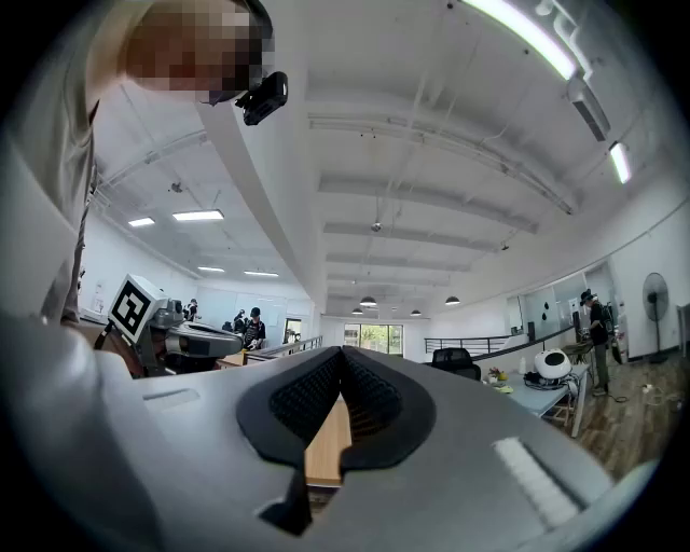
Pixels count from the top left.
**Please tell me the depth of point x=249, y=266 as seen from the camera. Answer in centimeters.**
617.3 centimeters or so.

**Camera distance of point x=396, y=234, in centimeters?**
Point x=396, y=234 sits about 415.0 centimeters away.

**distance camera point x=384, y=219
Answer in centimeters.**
Looks like 363.8 centimeters.

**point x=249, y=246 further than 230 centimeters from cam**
yes

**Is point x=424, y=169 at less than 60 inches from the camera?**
no

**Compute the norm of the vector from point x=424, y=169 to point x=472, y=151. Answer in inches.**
Straight line: 32.1 inches.

